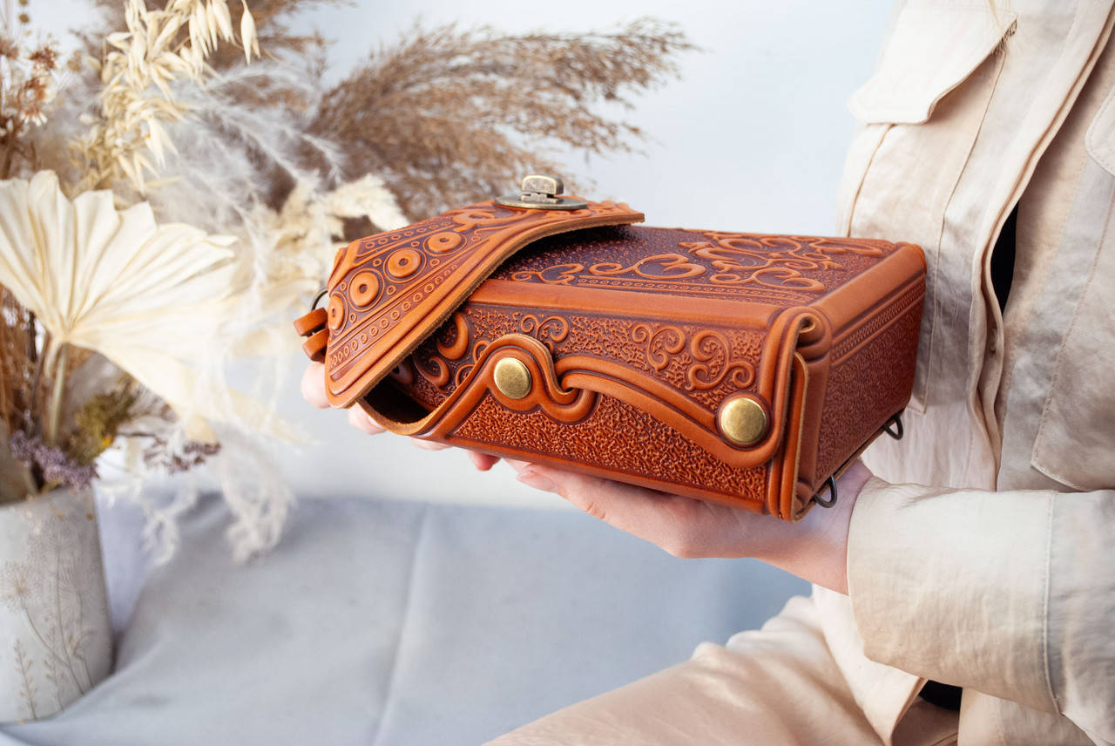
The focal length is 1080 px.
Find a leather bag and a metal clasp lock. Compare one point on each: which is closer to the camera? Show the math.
Leather bag: at (625, 347), depth ≈ 30.9 cm
Metal clasp lock: at (541, 195), depth ≈ 39.8 cm
Depths: 30.9 < 39.8
Answer: leather bag
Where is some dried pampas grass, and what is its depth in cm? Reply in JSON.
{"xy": [489, 105], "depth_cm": 61.9}
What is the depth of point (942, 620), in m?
0.32
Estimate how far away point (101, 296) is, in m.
0.50
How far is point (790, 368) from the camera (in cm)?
28.4
